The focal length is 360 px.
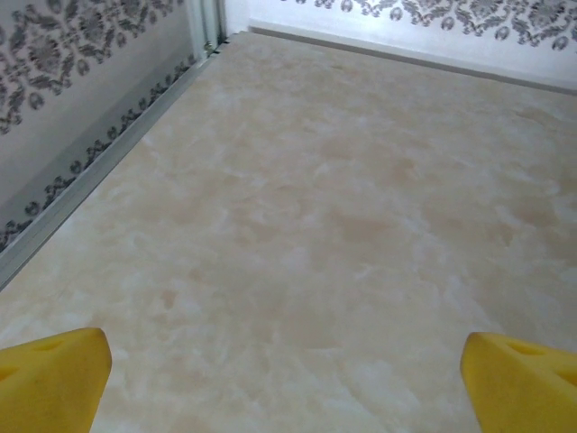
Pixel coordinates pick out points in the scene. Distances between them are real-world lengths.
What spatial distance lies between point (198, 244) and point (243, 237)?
3.4 centimetres

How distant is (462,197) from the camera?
11.81 inches

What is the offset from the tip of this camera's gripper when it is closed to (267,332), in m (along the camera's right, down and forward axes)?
(-0.010, 0.037, 0.132)

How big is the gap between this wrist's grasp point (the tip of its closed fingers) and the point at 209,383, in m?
0.135

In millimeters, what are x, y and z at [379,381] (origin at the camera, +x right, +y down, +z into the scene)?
(57, 96, 209)

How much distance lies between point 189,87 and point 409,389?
0.354 metres

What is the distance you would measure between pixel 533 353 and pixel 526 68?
1.494 ft

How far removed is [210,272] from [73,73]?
0.778ft

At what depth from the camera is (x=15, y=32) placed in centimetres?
27.0

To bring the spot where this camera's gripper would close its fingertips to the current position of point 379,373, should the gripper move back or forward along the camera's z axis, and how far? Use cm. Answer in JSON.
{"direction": "forward", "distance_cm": 11.8}

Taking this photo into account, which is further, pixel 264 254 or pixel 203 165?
pixel 203 165

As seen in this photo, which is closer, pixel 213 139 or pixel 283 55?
pixel 213 139

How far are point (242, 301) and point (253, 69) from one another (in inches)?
11.46

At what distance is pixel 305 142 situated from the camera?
0.338 meters

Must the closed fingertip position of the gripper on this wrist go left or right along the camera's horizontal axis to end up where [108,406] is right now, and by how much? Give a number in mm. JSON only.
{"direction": "left", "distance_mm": 99}

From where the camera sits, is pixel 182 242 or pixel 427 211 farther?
pixel 427 211

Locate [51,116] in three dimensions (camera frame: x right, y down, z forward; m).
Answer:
(-0.208, -0.093, 0.317)

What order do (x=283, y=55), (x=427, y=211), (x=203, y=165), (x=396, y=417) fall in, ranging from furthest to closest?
(x=283, y=55) → (x=203, y=165) → (x=427, y=211) → (x=396, y=417)

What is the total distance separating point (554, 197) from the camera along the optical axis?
30.2cm

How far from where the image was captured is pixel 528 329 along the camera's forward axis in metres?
0.230

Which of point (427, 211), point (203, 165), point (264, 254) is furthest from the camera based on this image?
point (203, 165)

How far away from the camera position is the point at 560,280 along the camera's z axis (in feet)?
0.830

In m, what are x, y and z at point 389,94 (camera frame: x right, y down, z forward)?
(0.119, -0.138, 0.391)

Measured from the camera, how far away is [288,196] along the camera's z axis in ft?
0.971

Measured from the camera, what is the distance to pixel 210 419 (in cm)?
19.5

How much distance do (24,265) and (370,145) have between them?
0.996 ft

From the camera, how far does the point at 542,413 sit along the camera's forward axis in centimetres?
6.7
